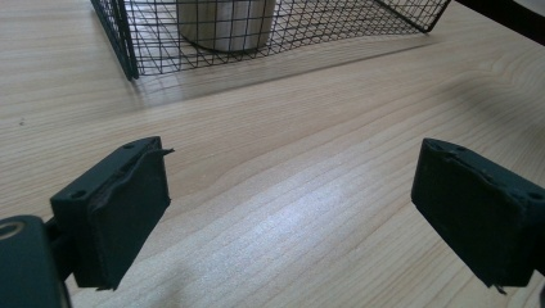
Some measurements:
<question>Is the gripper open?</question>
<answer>Yes, its two fingers are spread apart.</answer>
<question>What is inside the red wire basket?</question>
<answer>The basket is black; it holds a light cylindrical object.</answer>
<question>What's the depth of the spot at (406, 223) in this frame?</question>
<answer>0.165 meters</answer>
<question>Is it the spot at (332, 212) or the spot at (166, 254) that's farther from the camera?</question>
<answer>the spot at (332, 212)</answer>
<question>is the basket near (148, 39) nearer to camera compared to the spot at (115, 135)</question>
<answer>no</answer>
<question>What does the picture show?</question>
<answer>A gripper's two dark fingers are open over a light wood-grain surface, with a black wire mesh basket holding a cylindrical object at the top.</answer>
